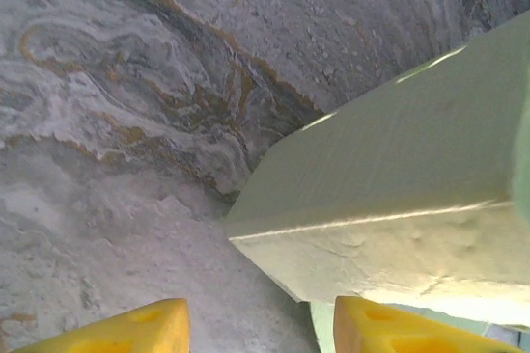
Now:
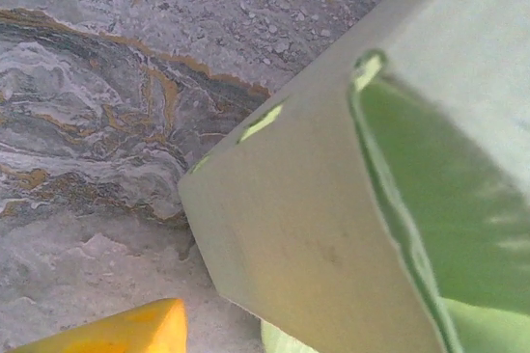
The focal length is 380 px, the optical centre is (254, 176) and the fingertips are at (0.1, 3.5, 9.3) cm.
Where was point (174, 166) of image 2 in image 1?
[238, 150]
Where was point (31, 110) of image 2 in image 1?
[141, 74]
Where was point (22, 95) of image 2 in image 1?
[137, 60]
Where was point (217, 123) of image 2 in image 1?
[274, 122]
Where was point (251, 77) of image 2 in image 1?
[304, 90]
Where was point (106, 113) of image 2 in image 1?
[197, 92]
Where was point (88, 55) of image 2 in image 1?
[193, 39]
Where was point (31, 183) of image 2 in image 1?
[129, 139]
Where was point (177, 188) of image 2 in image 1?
[236, 169]
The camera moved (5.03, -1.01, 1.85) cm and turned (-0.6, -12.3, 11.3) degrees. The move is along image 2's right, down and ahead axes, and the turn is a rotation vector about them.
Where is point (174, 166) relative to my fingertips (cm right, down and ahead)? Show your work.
Match in image 1: (238, 150)
Lens distortion: small
Corrected for the turn = (238, 150) rotated by (0.6, 12.3, -11.3) degrees = (314, 141)
Disparity in x = 314 − 174 = 140 px
Pixels from centre = 314 − 254 = 60 px
Depth = (focal length × move right − pixels from centre × move ahead) ÷ disparity = (380 × 5.03 − 60 × 1.85) ÷ 140 = (1911.4 − 111) ÷ 140 = 1800.4 ÷ 140 = 12.9 cm
Right of the camera = (x − centre x) × depth ÷ focal length = (174 − 254) × 12.9 ÷ 380 = -2.7 cm
Down from the camera = (y − centre y) × depth ÷ focal length = (166 − 176) × 12.9 ÷ 380 = -0.3 cm
Offset = (right, down, depth) − fingertips = (-2.7, -0.3, 12.9) − (0.1, 3.5, 9.3) = (-2.8, -3.8, 3.6) cm
Is that point where the fingertips would close? no
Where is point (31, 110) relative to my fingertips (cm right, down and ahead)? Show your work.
Match in image 1: (141, 74)
Lens distortion: small
Corrected for the turn = (141, 74) rotated by (0.6, 12.3, -11.3) degrees = (208, 90)
Disparity in x = 208 − 31 = 177 px
Pixels from centre = 208 − 254 = -46 px
Depth = (focal length × move right − pixels from centre × move ahead) ÷ disparity = (380 × 5.03 − (-46) × 1.85) ÷ 177 = (1911.4 − (-85.1)) ÷ 177 = 1996.5 ÷ 177 = 11.3 cm
Right of the camera = (x − centre x) × depth ÷ focal length = (31 − 254) × 11.3 ÷ 380 = -6.6 cm
Down from the camera = (y − centre y) × depth ÷ focal length = (110 − 176) × 11.3 ÷ 380 = -2.0 cm
Offset = (right, down, depth) − fingertips = (-6.6, -2.0, 11.3) − (0.1, 3.5, 9.3) = (-6.7, -5.5, 2.0) cm
Is that point where the fingertips would close? no
